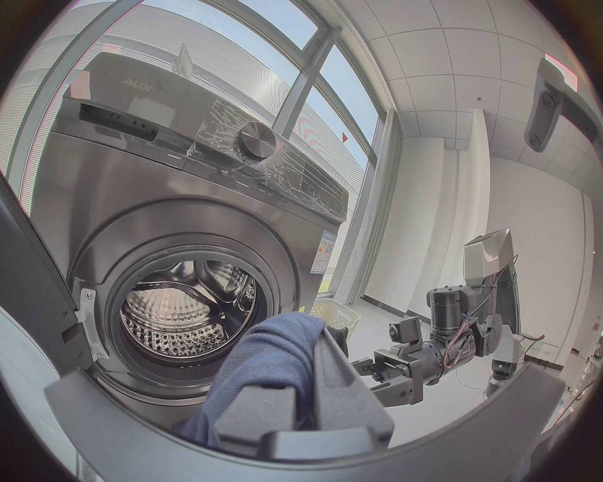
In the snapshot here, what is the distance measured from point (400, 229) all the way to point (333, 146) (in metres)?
1.514

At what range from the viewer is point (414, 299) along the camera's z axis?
1967mm

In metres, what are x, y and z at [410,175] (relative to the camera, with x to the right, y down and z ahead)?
(1.641, -0.967, 2.057)

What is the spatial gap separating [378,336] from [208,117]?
5.872 feet

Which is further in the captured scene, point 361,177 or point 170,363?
point 361,177

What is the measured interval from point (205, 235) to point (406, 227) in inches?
97.19

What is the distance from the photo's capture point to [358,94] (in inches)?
53.55

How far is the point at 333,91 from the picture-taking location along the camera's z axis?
3.546 feet

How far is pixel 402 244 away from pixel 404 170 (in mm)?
1146

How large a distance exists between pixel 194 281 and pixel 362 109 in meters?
2.222

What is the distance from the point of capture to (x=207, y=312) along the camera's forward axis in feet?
1.718

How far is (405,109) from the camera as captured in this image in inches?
62.31

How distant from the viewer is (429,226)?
187.8 cm

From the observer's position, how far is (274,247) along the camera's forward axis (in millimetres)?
306

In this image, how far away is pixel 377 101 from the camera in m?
1.617

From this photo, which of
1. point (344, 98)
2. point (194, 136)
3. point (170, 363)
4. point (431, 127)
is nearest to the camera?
point (194, 136)

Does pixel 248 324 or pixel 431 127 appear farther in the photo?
pixel 431 127

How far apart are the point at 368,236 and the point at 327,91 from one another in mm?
1522

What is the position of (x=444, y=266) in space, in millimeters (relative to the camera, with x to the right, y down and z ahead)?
(1966, 359, 1771)

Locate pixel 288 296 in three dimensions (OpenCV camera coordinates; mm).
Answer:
(-29, 131, 368)

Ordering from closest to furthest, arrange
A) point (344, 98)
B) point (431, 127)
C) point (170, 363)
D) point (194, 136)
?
point (194, 136), point (170, 363), point (344, 98), point (431, 127)

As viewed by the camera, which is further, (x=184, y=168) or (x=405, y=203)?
(x=405, y=203)

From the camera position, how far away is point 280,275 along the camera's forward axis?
33.8 centimetres
